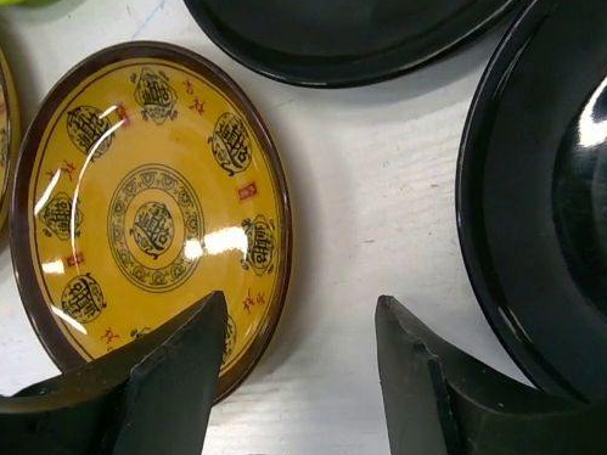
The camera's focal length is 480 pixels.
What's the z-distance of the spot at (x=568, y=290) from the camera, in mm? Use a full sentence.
The spot at (x=568, y=290) lies at roughly 125mm from the camera.

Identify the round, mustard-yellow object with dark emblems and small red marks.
It is a decorated plate with a dark brown rim.

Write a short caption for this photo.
A gripper reaches over a patterned yellow plate beside glossy black dishes.

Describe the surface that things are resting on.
A scuffed, whitish flat surface

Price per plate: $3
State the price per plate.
$3

